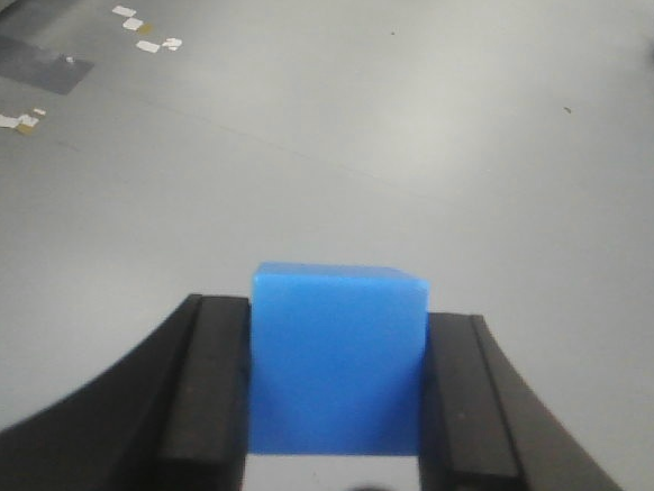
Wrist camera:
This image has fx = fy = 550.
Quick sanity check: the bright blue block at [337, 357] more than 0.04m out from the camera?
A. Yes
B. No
A
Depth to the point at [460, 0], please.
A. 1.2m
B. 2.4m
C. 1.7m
B
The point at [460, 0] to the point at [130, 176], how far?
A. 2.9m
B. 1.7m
B
